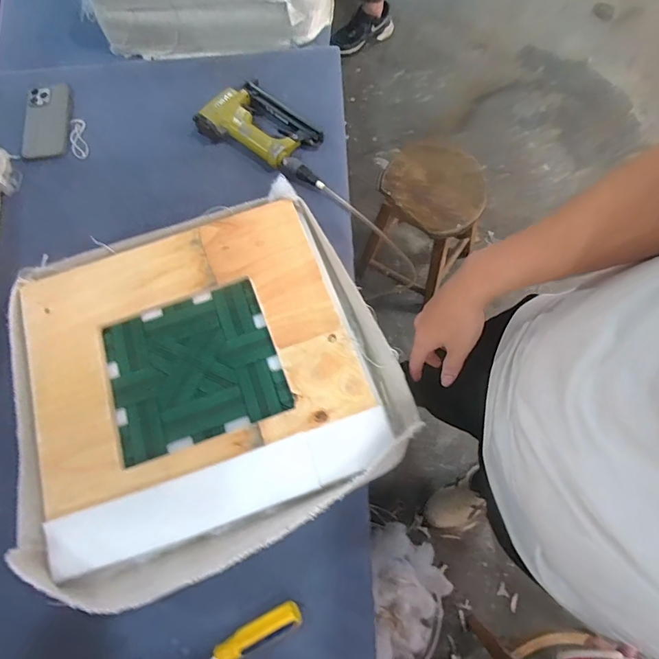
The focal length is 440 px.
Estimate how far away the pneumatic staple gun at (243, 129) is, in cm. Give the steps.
Edges: (193, 119), (324, 184)
Physical span across the line of sight ≈ 26.4 cm
Span in the image = √((324 - 193)² + (184 - 119)²) = 146 px
Depth = focal length · physical span / span in the image = 440 · 26.4 / 146 = 79.6 cm
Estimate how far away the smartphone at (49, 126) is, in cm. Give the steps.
Edges: (52, 85), (43, 159)
Physical span across the line of sight ≈ 14.3 cm
Span in the image = √((52 - 43)² + (159 - 85)²) = 75 px
Depth = focal length · physical span / span in the image = 440 · 14.3 / 75 = 83.9 cm
